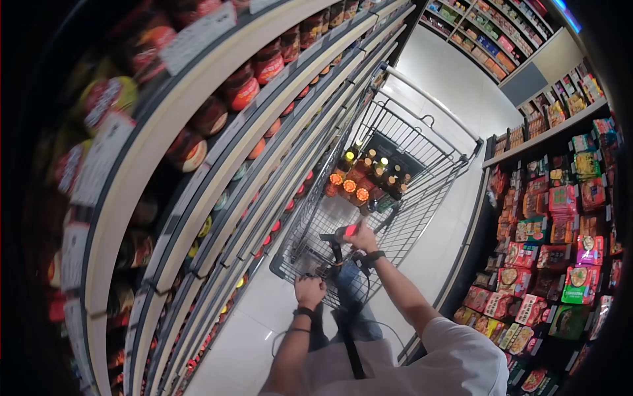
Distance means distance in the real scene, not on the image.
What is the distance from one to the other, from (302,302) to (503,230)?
173.1cm

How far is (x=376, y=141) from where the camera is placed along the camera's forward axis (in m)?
0.822

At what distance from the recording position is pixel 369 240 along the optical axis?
24.83 inches

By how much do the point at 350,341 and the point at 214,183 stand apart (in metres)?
0.506

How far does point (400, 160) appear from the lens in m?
0.820

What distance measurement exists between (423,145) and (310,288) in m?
0.663

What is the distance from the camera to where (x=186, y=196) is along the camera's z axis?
0.889 feet

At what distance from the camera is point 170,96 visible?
131mm

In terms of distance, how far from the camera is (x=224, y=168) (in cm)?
30.2

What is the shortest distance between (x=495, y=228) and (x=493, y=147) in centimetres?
95.5

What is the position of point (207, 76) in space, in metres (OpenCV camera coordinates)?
(-0.107, -0.114, 0.145)

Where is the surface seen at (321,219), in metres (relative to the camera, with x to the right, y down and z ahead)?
(0.006, 0.108, 0.980)

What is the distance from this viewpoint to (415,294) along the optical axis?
40.5 cm

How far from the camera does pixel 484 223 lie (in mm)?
1469

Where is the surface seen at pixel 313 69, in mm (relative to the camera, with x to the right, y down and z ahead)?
(-15, -262, 357)

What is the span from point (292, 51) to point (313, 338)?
3.364 ft

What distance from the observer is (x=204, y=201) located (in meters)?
0.293
